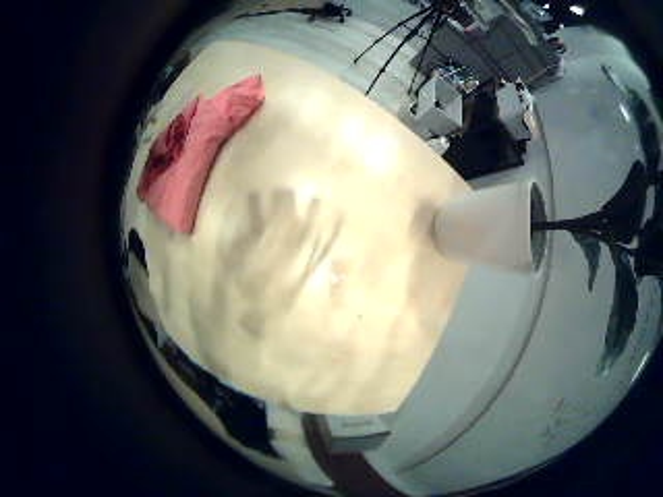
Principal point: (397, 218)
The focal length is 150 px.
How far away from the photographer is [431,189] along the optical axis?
1.196 ft

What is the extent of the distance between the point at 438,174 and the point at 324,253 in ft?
1.029

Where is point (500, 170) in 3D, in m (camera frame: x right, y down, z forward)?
(0.780, -0.368, 1.021)

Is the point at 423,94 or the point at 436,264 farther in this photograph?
the point at 423,94

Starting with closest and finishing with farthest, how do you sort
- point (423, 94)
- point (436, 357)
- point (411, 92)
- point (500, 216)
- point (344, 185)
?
point (500, 216)
point (344, 185)
point (436, 357)
point (423, 94)
point (411, 92)

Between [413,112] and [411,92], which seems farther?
[411,92]

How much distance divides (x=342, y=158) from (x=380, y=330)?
350 mm

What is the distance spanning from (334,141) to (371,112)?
0.376 feet

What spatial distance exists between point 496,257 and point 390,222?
0.203 m

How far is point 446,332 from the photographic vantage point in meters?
0.758

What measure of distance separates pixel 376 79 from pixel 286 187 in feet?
3.725

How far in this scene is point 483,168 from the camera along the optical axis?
1.104 metres

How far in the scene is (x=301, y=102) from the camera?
0.731ft

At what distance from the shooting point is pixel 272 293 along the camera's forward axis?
0.195 m

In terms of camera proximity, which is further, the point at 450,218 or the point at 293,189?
the point at 450,218

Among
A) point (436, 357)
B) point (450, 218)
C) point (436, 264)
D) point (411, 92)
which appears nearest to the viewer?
point (450, 218)

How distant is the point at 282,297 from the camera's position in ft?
0.665

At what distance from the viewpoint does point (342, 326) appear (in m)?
0.246

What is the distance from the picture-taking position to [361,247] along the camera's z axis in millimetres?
275

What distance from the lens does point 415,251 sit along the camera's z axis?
0.332m

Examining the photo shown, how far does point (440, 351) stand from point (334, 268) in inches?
35.53

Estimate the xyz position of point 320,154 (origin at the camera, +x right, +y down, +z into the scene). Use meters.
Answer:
(-0.137, -0.114, 0.244)

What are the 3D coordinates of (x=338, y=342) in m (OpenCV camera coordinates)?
(-0.114, 0.239, 0.238)
